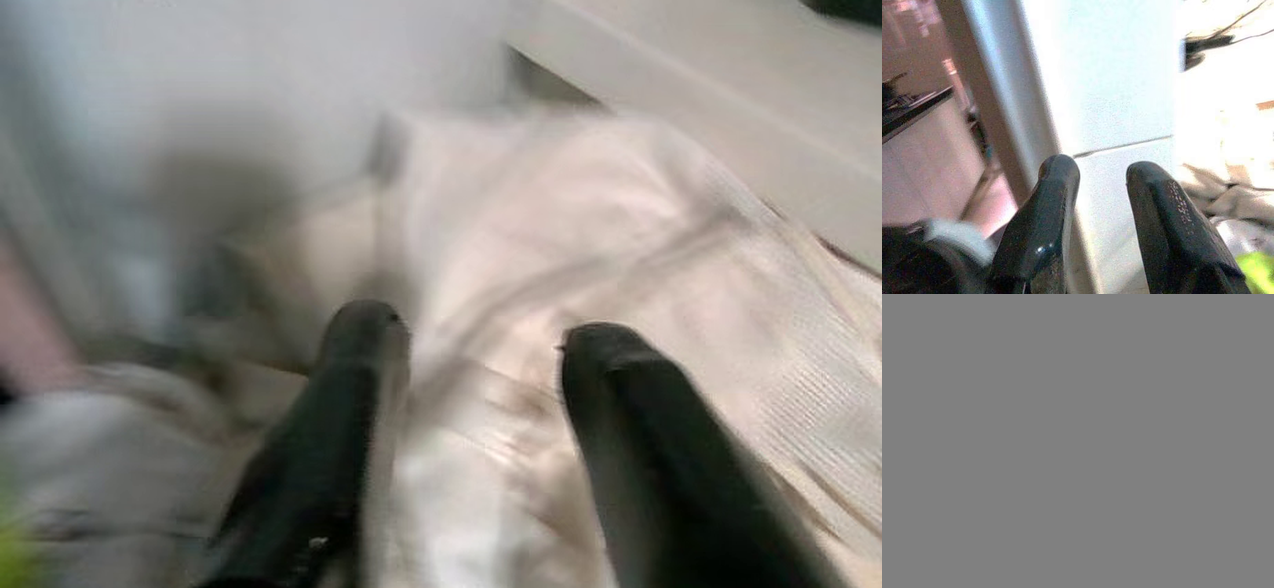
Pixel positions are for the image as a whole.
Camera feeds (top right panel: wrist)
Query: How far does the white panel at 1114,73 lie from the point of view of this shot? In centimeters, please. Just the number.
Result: 25.8
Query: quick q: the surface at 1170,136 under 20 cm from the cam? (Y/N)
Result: N.
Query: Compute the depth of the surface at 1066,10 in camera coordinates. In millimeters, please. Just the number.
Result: 223
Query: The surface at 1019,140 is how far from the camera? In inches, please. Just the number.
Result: 11.2
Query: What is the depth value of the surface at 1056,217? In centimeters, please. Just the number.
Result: 6.3
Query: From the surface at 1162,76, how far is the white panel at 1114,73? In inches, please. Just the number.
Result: 2.1
